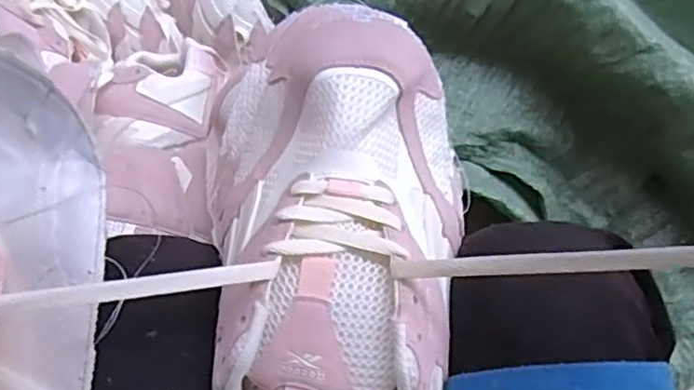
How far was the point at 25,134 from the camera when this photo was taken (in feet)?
0.992

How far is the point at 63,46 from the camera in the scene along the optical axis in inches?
23.94

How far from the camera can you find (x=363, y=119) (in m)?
0.321

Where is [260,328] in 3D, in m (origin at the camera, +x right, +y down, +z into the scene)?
(-0.039, 0.060, 0.290)

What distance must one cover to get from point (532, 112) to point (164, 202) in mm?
396

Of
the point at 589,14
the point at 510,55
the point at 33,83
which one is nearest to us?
the point at 33,83

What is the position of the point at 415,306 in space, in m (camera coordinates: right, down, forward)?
(0.031, 0.052, 0.297)

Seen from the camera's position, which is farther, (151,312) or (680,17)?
(680,17)

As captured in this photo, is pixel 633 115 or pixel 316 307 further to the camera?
pixel 633 115

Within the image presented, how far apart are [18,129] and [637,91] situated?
0.503 meters

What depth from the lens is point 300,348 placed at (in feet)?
0.977

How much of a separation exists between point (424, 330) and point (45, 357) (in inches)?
7.17

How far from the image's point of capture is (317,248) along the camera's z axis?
11.95 inches

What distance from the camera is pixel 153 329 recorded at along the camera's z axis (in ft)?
1.016

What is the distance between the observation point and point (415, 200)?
33.6 cm

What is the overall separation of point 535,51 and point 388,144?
1.219ft

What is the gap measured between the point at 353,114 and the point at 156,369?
156 millimetres

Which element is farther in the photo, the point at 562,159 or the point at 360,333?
the point at 562,159

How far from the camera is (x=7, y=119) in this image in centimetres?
29.6

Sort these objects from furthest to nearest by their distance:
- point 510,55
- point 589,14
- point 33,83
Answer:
point 510,55
point 589,14
point 33,83

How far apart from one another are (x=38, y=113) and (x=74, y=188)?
37 mm

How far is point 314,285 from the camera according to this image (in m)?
0.303

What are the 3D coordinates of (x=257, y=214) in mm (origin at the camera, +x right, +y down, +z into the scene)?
(-46, 10, 331)
